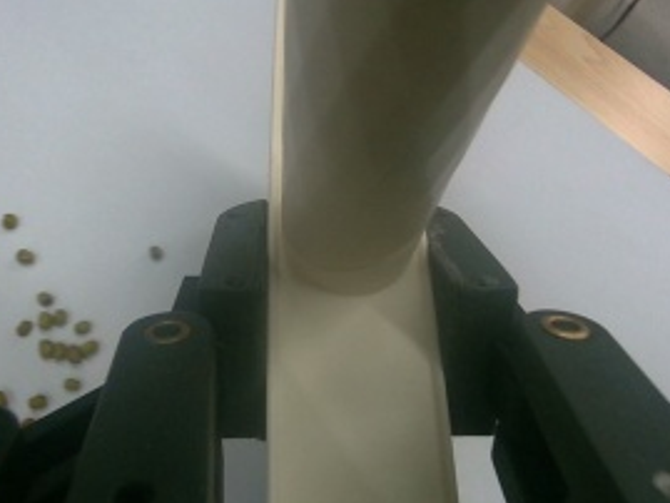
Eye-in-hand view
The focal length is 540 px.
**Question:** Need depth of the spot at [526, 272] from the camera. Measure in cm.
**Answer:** The distance from the camera to the spot at [526, 272] is 21.4 cm.

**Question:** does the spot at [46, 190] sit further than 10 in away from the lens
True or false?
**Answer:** False.

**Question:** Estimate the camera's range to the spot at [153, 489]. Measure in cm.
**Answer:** The spot at [153, 489] lies at roughly 5.0 cm from the camera.

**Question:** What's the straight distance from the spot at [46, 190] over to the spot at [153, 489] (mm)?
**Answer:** A string stretched from the spot at [46, 190] to the spot at [153, 489] would measure 153 mm.

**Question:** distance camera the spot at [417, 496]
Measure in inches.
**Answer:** Measured from the camera, the spot at [417, 496] is 2.9 in away.

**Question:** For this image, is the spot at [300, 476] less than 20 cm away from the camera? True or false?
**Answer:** True.

